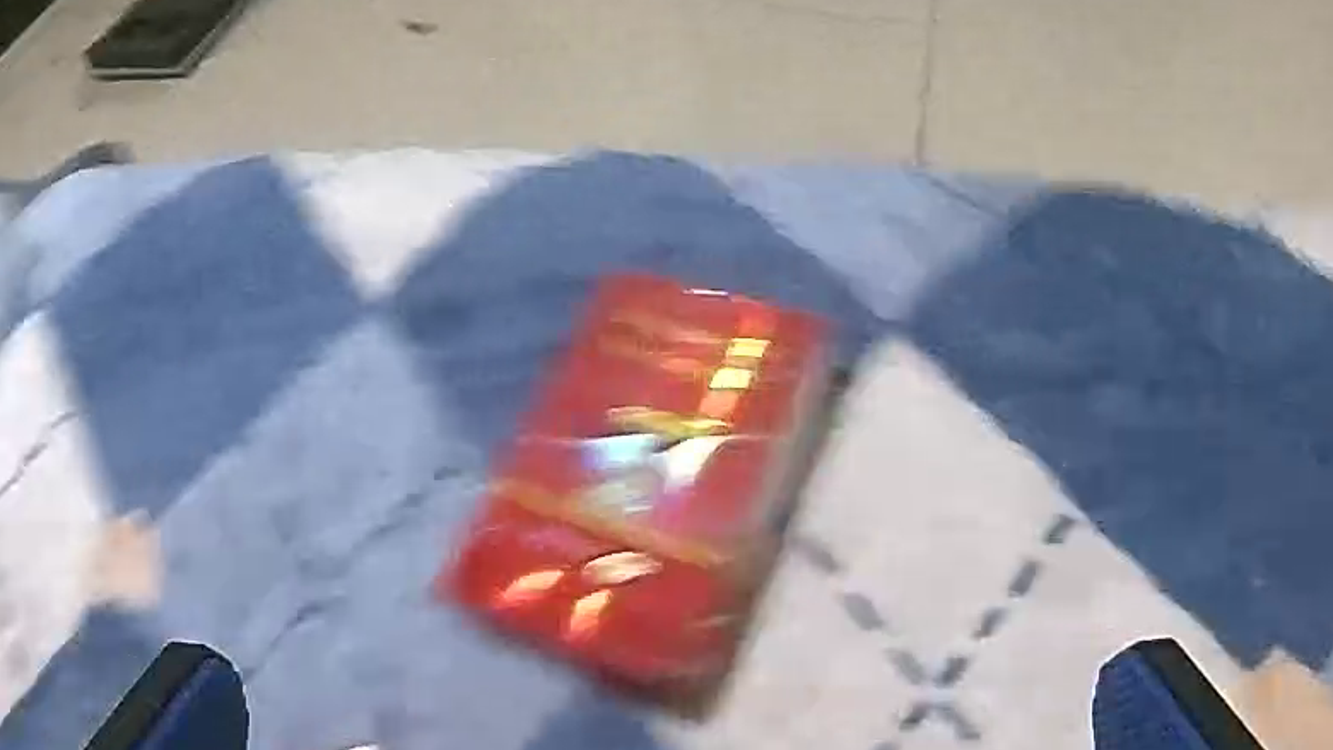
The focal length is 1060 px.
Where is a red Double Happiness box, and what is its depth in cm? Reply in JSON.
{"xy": [619, 542], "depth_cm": 22.0}
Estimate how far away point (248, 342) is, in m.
0.309
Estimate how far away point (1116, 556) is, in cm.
20.4
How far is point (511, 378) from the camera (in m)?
0.276
